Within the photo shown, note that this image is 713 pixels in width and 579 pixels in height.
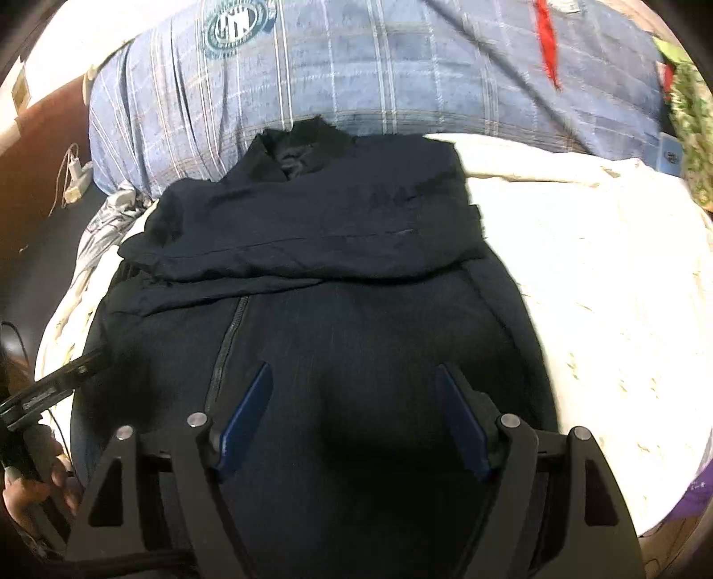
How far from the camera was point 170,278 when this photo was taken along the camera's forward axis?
0.23m

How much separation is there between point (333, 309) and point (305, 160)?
0.25m

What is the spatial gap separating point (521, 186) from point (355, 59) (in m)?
0.30

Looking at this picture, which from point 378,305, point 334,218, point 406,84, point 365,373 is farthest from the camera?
point 406,84

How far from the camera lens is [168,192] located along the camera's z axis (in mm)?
314

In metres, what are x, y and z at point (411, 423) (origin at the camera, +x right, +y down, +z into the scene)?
(0.033, 0.074, 0.139)

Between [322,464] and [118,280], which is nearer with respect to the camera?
[322,464]

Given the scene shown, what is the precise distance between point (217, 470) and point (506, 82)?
501mm

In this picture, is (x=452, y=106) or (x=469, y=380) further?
(x=452, y=106)

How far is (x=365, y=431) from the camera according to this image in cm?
14.0

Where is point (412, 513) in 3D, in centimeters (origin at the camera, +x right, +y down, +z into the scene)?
(3.2, 11.8, 10.8)

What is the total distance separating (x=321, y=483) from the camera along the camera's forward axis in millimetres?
125

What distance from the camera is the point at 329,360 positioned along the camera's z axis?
6.70 inches

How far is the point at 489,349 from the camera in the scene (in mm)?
155

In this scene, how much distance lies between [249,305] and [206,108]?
40.0 cm

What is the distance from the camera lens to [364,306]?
7.49 inches

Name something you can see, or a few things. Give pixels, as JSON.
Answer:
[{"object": "cream bedding", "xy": [601, 290]}]

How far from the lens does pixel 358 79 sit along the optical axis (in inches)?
12.51
